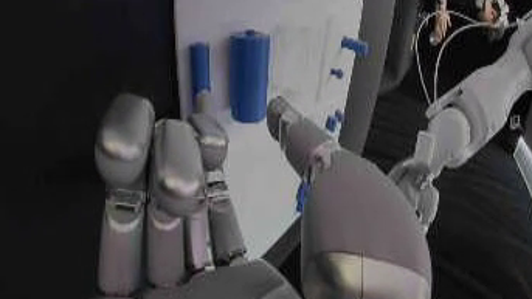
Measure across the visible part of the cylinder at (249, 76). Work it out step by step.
Actual size ≈ 3.0 cm
Edge pixels: (230, 76), (267, 76)
Size in the image = 267 - 230 = 37 px
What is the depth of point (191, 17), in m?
0.14
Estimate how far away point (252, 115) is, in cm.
17.4
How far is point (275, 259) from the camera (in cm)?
44.6
